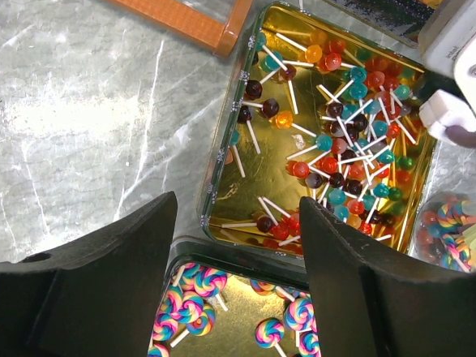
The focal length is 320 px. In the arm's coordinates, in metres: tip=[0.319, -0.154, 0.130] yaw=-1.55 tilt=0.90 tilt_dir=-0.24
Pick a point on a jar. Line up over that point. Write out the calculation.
Jar: at (460, 233)
Going straight down, the gripper lands at: (210, 187)
Offset right in the image ≈ 0.226 m
Offset up in the image ≈ -0.046 m
Image right, in the arm's axes = (cos(yaw), sin(yaw)) = (cos(-1.55), sin(-1.55)) = (0.021, -1.000)
Image up, in the arm's axes = (-sin(yaw), cos(yaw)) = (1.000, 0.021)
Move = offset right × image right + offset up × image up = 0.226 × (0.021, -1.000) + (-0.046) × (1.000, 0.021) = (-0.041, -0.227) m
Goal = tip + move = (0.319, -0.154) + (-0.041, -0.227) = (0.278, -0.381) m
Distance to move = √((-0.041)² + (-0.227)²) = 0.231 m
Already lined up (within 0.02 m)? 0.231 ≥ 0.02, so no
